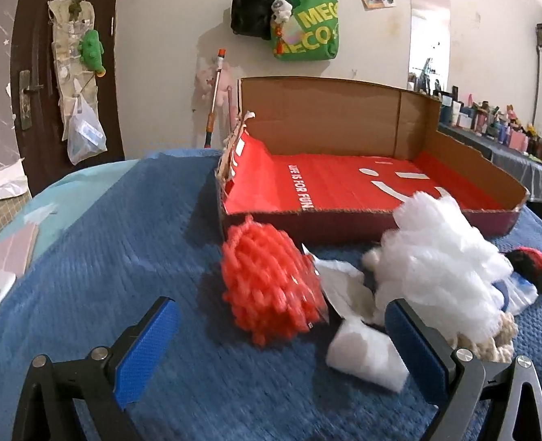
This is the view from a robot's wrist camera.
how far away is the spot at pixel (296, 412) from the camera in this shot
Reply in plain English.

The image puts the spot at pixel (296, 412) at a depth of 9.7 centimeters.

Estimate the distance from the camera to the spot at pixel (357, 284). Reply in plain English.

The distance from the camera to the spot at pixel (357, 284) comes out to 16.2 centimeters.

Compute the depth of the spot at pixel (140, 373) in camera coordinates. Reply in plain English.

The distance from the camera to the spot at pixel (140, 373) comes out to 6.7 centimeters.

